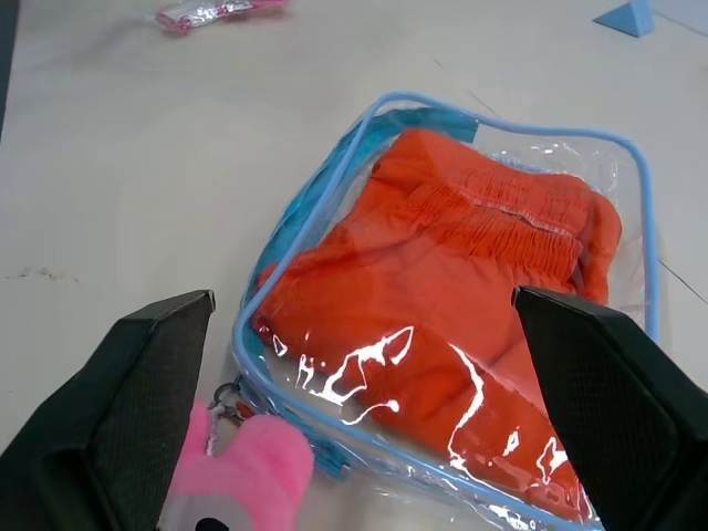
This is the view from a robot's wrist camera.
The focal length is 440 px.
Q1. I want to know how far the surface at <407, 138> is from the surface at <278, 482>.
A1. 22.7 cm

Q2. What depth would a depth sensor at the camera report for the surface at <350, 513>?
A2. 18.6 cm

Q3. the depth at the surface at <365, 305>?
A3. 20.8 cm

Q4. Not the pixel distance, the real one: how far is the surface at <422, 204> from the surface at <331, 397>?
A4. 12.6 cm

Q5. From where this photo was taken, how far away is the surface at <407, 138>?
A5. 29.6 cm

